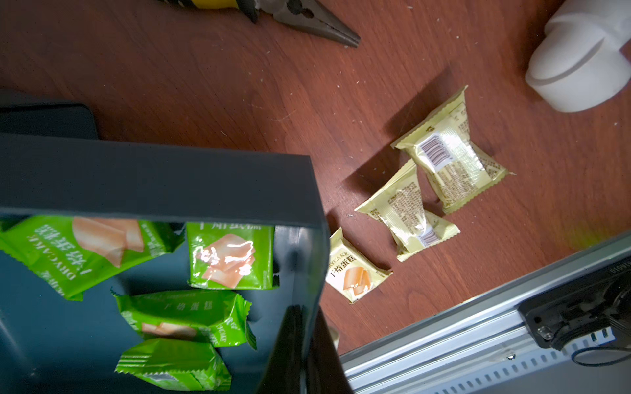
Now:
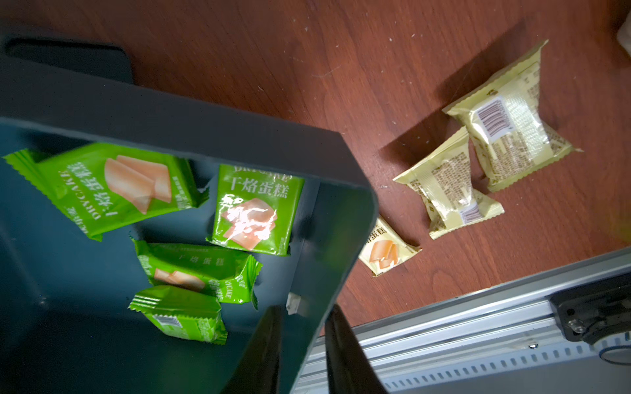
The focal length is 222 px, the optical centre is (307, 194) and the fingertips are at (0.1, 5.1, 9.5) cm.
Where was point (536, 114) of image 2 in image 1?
[469, 146]
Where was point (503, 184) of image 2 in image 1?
[455, 206]
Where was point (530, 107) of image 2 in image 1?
[463, 141]
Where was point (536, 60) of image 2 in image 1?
[461, 101]
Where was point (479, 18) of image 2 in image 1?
[411, 66]
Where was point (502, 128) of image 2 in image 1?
[443, 158]
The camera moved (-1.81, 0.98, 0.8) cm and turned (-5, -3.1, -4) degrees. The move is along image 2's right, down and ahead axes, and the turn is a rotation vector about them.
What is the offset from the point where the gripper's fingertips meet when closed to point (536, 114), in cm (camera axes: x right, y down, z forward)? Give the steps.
In image 1: (469, 146)
Lens distortion: small
With the camera's turn undone = (469, 146) rotated by (5, 3.1, 4) degrees = (496, 135)
Parallax in x = 496 − 536 = -40 px
Pixels from centre = 496 − 307 = 189 px
Depth = (focal length × move right − pixels from centre × move ahead) ÷ parallax = (222 × (-1.81) − 189 × 0.8) ÷ (-40) = (-401.82 − 151.2) ÷ (-40) = -553.02 ÷ (-40) = 13.8 cm
Right of the camera ≈ 14.3 cm
Down from the camera ≈ -4.6 cm
From the fingertips = (right, down, depth) − fingertips = (14.3, -4.6, 13.8) − (0.1, 5.1, 9.5) = (14.2, -9.7, 4.3) cm
Between the fingers? no
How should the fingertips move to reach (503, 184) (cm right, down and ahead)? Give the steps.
In image 1: (455, 206)
Lens distortion: small
With the camera's turn undone = (455, 206) rotated by (5, 3.1, 4) degrees = (472, 198)
Parallax in x = 472 − 503 = -31 px
Pixels from centre = 472 − 307 = 165 px
Depth = (focal length × move right − pixels from centre × move ahead) ÷ parallax = (222 × (-1.81) − 165 × 0.8) ÷ (-31) = (-401.82 − 132) ÷ (-31) = -533.82 ÷ (-31) = 17.2 cm
Right of the camera = (x − centre x) × depth ÷ focal length = (503 − 307) × 17.2 ÷ 222 = 15.2 cm
Down from the camera = (y − centre y) × depth ÷ focal length = (184 − 194) × 17.2 ÷ 222 = -0.8 cm
From the fingertips = (right, down, depth) − fingertips = (15.2, -0.8, 17.2) − (0.1, 5.1, 9.5) = (15.1, -5.9, 7.7) cm
Between the fingers? no
